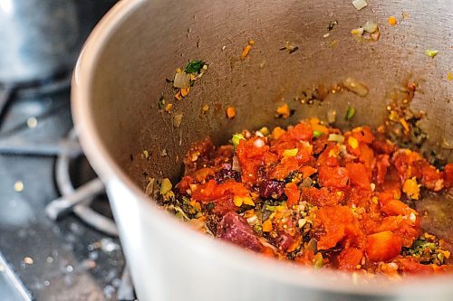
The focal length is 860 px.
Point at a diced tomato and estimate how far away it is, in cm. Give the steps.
Pixel: (338, 227)
Endpoints: (317, 211), (358, 242)
Size in pixels = √((358 - 317)² + (242 - 211)²) = 51 px
Actual size ≈ 2.3 cm
Depth = focal length × actual size / size in pixels = 860 × 2.3 / 51 = 38.8 cm
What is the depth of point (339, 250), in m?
0.389
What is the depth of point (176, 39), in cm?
38.2
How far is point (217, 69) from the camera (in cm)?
41.4
